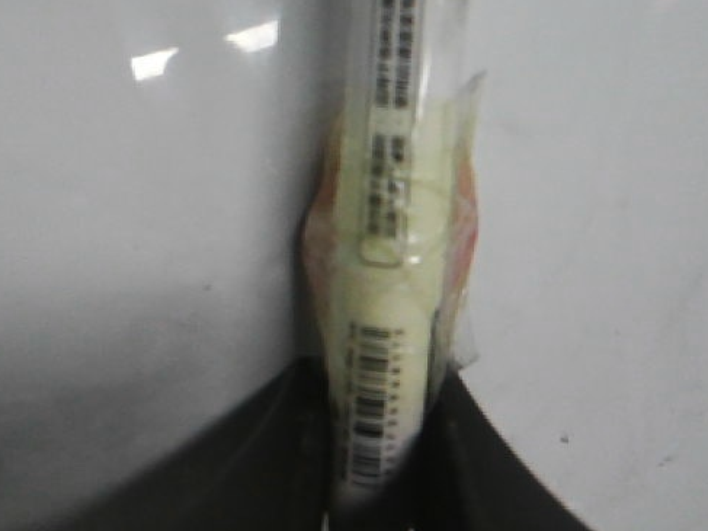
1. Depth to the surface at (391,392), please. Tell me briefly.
Roughly 9.6 centimetres from the viewpoint.
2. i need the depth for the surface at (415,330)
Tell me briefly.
9.4 centimetres.
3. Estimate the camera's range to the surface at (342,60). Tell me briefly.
About 10.7 centimetres.
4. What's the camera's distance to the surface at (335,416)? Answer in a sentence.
It's roughly 9.8 centimetres from the lens.
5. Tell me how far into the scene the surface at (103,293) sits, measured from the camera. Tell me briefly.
Roughly 10.8 centimetres.
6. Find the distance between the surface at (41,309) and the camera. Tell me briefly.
Approximately 10.6 centimetres.
